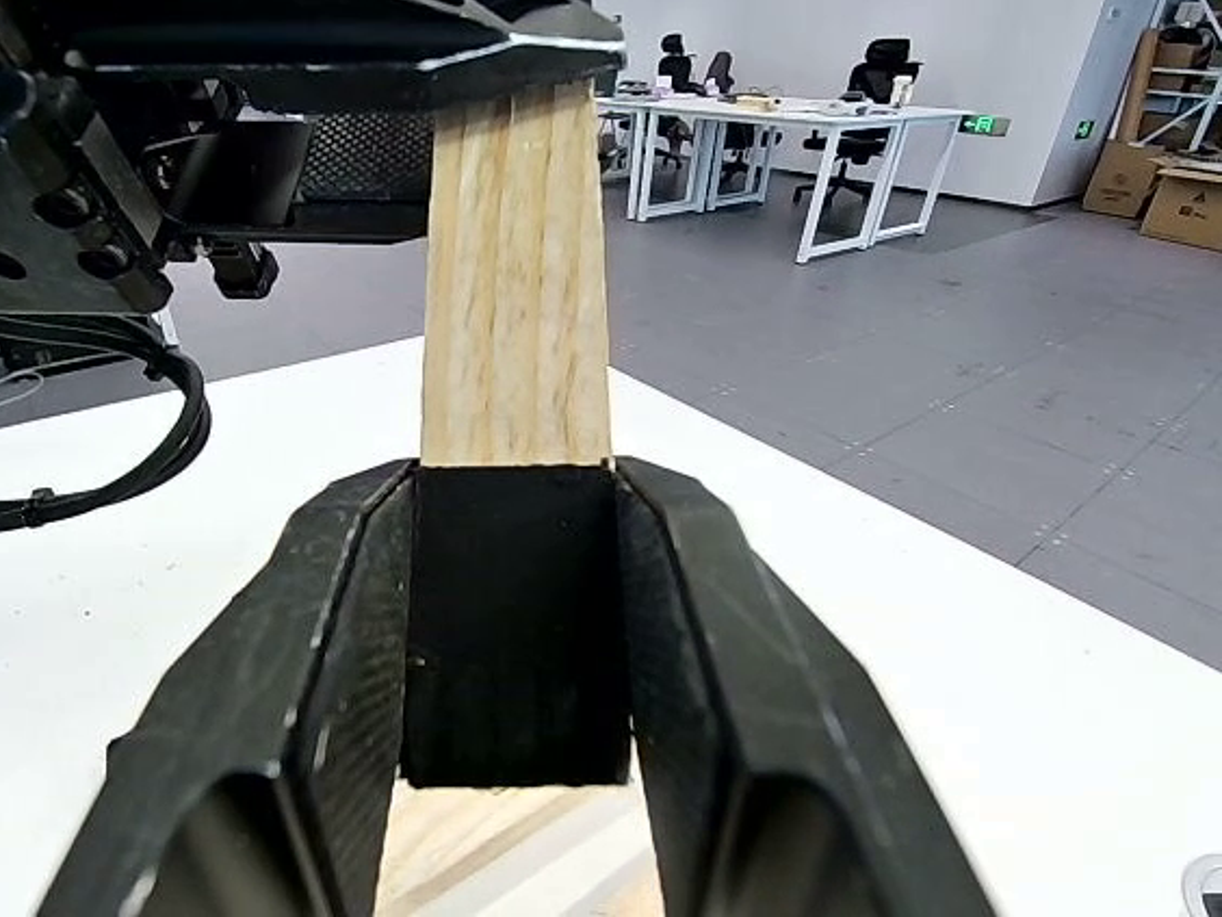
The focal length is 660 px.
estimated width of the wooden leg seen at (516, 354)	3 cm
